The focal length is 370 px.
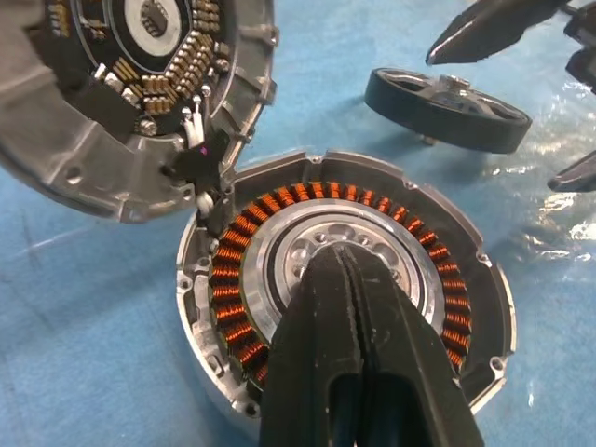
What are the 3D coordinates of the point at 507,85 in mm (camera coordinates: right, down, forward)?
(154, -105, 266)

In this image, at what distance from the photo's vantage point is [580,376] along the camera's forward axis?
0.136 metres

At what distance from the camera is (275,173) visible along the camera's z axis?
0.408ft

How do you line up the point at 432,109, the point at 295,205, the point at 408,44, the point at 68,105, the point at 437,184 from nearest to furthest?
the point at 68,105, the point at 295,205, the point at 432,109, the point at 437,184, the point at 408,44

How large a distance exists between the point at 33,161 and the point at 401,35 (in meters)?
0.294

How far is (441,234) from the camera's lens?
124 millimetres

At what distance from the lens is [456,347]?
99 mm

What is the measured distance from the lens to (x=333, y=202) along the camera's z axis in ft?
0.406

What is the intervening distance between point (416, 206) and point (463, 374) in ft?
0.187

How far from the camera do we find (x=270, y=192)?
0.417ft

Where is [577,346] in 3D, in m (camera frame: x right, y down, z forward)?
(0.111, 0.048, 0.144)

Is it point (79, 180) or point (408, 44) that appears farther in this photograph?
point (408, 44)

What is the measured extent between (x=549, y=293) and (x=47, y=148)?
18.5 cm

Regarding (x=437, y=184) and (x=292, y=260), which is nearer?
(x=292, y=260)

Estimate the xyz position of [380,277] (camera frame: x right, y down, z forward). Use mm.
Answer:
(17, 11, 79)

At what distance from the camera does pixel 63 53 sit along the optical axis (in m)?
0.066

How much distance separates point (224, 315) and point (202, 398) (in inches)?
1.25

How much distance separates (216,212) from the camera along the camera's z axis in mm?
109

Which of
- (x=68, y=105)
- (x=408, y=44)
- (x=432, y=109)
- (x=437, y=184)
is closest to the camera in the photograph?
(x=68, y=105)

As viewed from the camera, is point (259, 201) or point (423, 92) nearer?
point (259, 201)

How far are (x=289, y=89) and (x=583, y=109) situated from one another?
22.1 centimetres

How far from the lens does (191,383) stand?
4.30 inches

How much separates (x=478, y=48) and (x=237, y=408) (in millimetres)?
158
